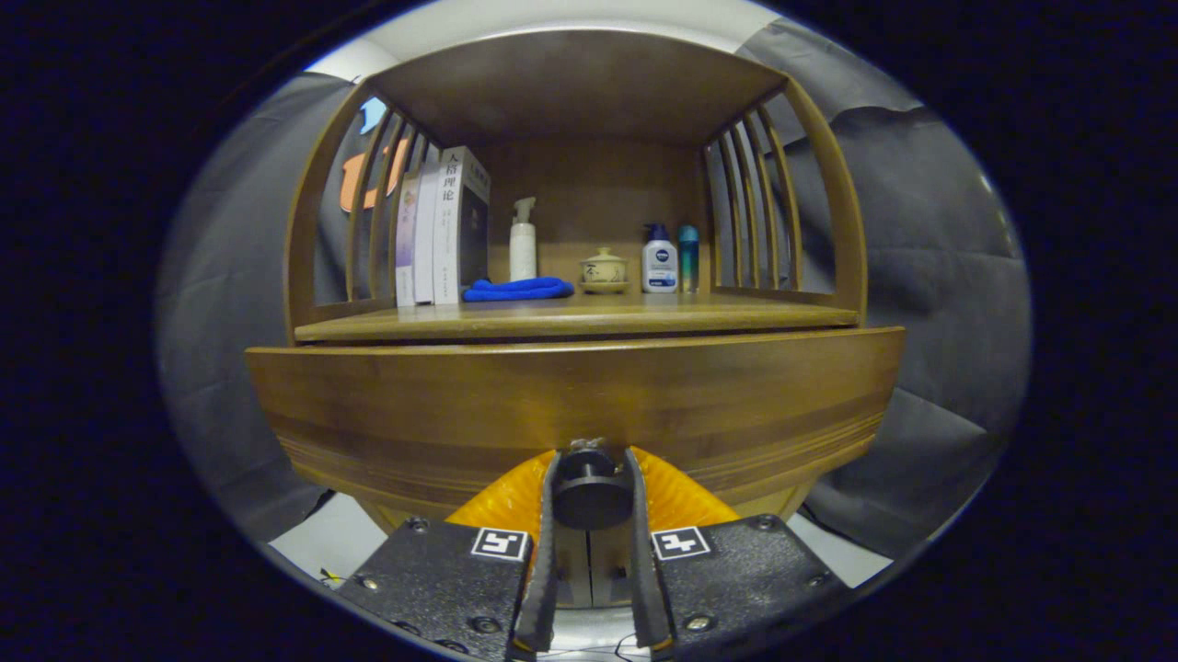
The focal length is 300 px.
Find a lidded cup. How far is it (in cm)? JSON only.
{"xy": [604, 270], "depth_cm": 44.1}
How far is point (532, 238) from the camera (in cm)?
45.4
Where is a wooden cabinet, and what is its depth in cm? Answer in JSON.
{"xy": [589, 230], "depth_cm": 49.9}
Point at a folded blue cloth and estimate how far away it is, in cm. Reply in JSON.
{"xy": [517, 290], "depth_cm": 37.6}
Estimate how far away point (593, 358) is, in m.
0.15
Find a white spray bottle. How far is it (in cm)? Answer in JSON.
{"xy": [523, 241], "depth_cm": 44.5}
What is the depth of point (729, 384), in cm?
15.7
